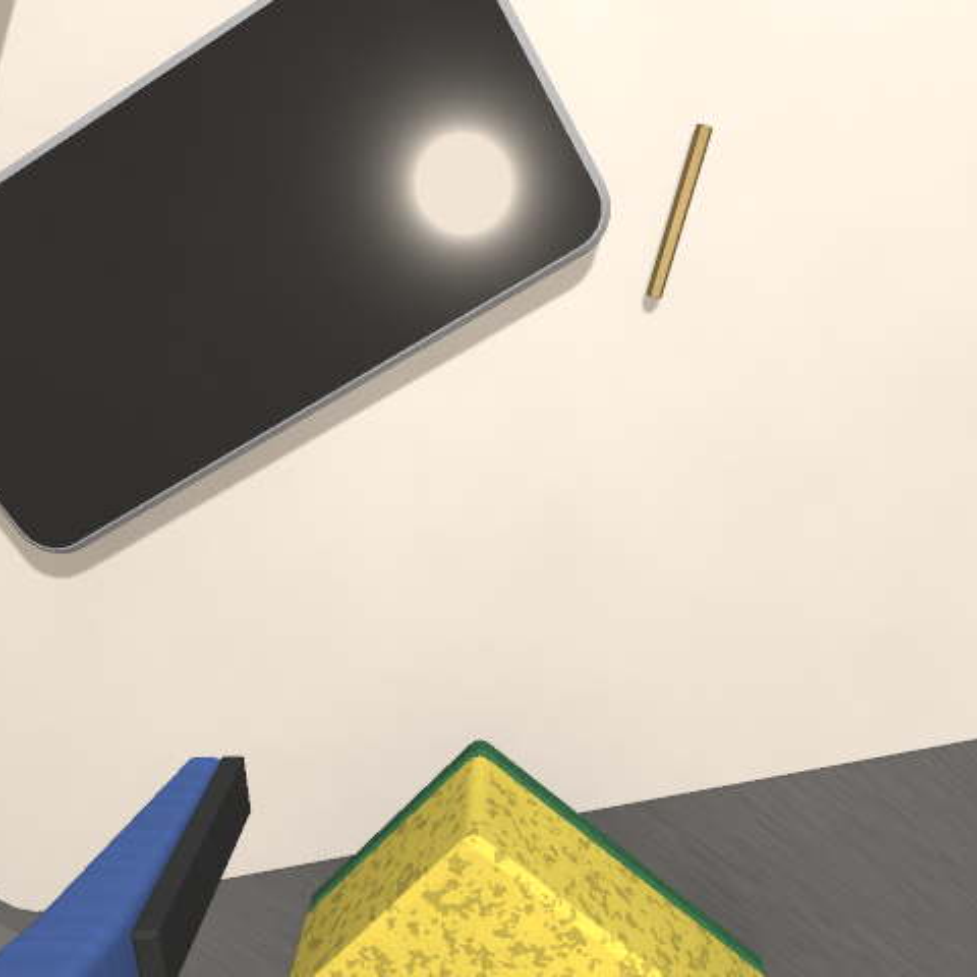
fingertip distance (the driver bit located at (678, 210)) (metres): 0.13
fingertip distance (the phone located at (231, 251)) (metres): 0.14
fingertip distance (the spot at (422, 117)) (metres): 0.14
